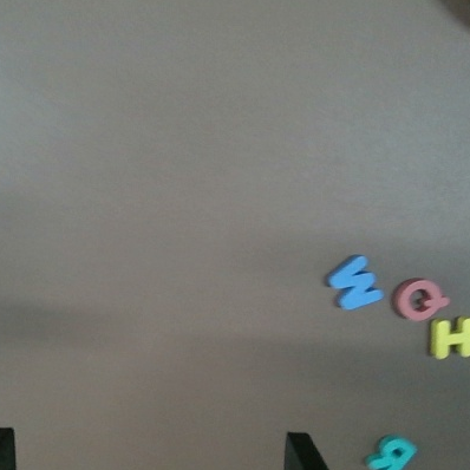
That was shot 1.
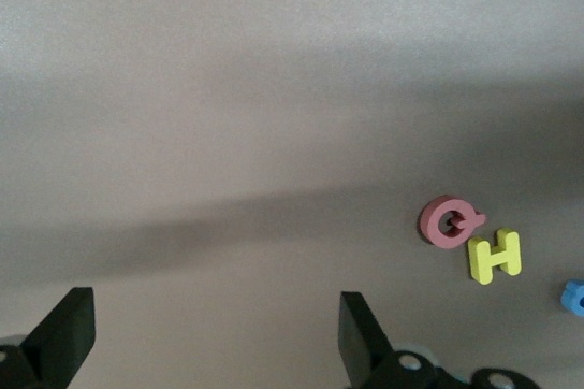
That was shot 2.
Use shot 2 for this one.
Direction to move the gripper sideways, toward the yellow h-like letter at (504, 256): right.
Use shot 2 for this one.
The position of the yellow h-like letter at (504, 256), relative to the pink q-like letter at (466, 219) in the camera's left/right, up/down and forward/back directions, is 2.9 centimetres right, 2.5 centimetres down and 0.9 centimetres forward.
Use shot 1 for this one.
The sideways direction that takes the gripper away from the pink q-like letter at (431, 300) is left.
